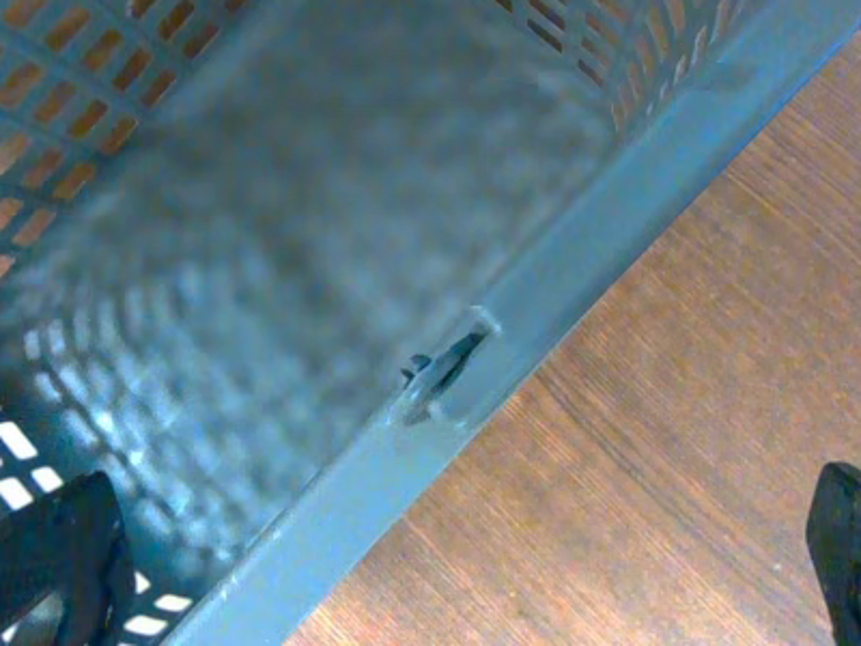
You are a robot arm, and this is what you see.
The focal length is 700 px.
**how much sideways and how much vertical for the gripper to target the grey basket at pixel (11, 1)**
Jog 193 mm left and 42 mm up.

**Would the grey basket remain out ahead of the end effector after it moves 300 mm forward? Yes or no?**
No.

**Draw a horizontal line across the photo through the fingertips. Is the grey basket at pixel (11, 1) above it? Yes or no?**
Yes.

